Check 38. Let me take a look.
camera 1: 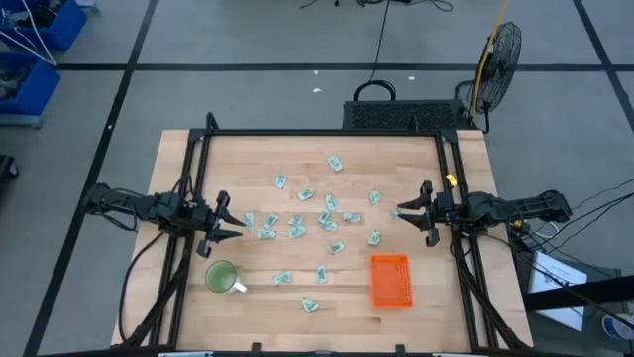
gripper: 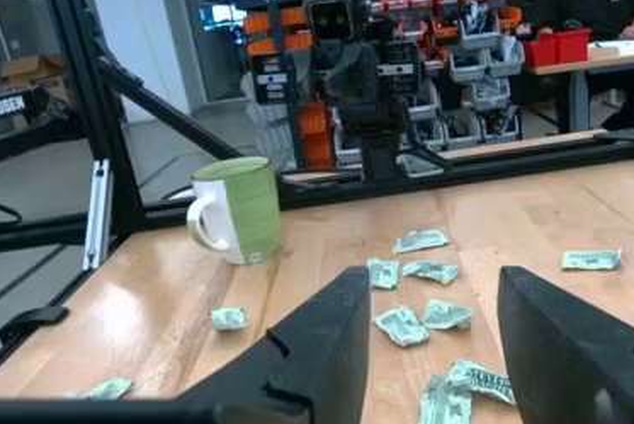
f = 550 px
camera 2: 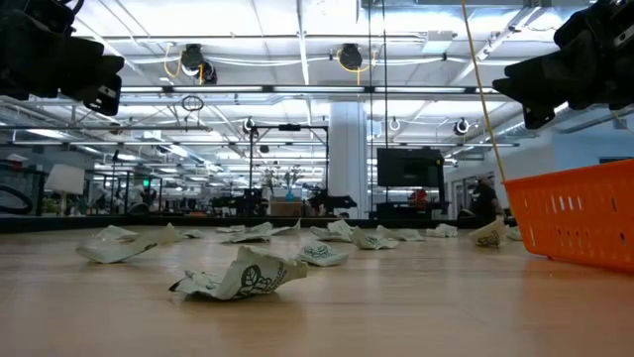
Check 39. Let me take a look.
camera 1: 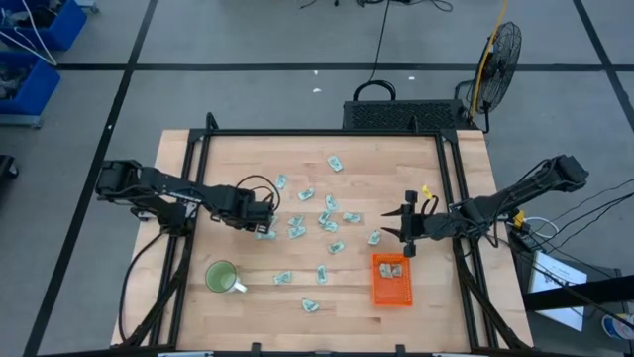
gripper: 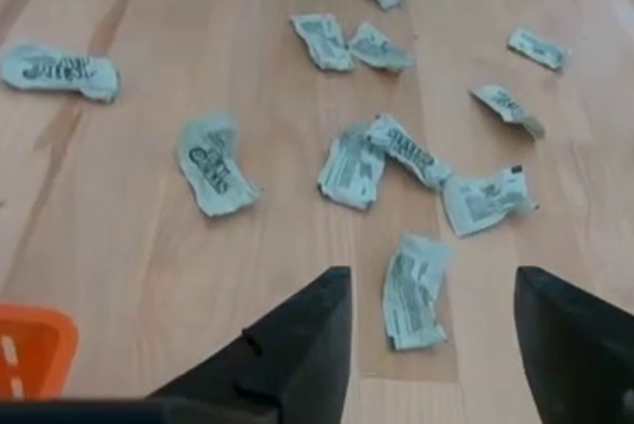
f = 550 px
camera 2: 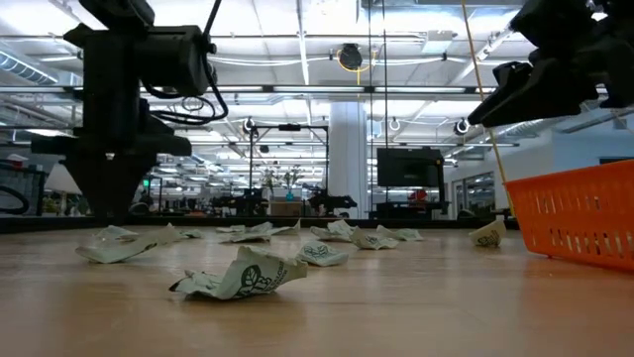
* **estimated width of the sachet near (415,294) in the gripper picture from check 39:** 27mm
